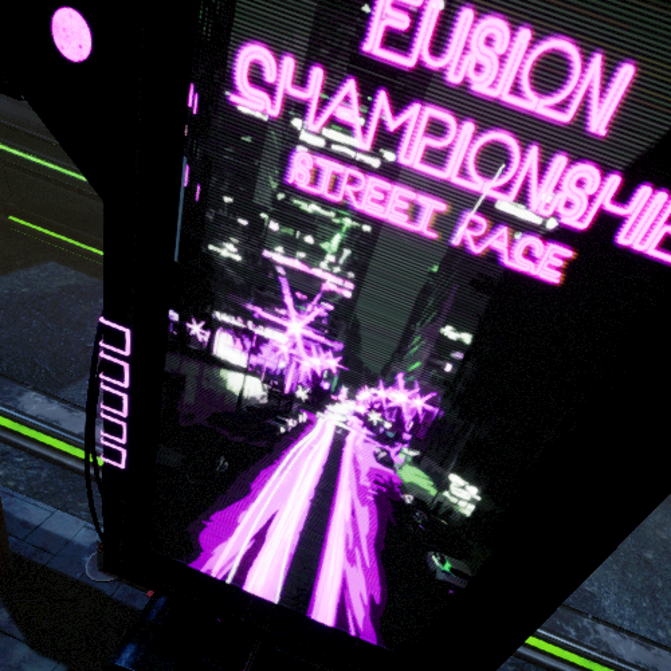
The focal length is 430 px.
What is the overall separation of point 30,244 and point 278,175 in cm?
1519

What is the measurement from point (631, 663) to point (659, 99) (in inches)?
322

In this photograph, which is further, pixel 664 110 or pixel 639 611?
pixel 639 611

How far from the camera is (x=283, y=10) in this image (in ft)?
3.73

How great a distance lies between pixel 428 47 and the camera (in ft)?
3.54

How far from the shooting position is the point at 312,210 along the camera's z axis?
4.31ft

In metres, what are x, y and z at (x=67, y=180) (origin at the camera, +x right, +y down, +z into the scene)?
(-6.92, -3.98, 11.88)

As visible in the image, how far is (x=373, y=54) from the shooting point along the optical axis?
1.12 meters

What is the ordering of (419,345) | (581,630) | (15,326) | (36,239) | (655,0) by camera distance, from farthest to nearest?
(36,239)
(15,326)
(581,630)
(419,345)
(655,0)

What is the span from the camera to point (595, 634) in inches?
242

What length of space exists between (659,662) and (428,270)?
842 centimetres

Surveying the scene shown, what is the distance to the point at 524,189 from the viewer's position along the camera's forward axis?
113 cm

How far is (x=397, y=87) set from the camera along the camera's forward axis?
1129 mm

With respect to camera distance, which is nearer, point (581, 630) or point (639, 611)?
point (581, 630)

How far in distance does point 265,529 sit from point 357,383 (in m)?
0.95

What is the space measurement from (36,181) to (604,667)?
16382mm

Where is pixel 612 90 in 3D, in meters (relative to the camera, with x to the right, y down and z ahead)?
(0.65, -0.57, 1.01)

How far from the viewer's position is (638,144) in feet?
3.38

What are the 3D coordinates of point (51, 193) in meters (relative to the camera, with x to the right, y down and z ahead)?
(-7.56, -3.74, 12.25)

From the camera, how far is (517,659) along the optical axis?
20.3 ft

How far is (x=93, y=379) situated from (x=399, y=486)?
1469 millimetres

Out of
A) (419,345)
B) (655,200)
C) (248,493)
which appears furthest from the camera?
(248,493)

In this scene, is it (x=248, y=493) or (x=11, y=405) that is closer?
(x=248, y=493)
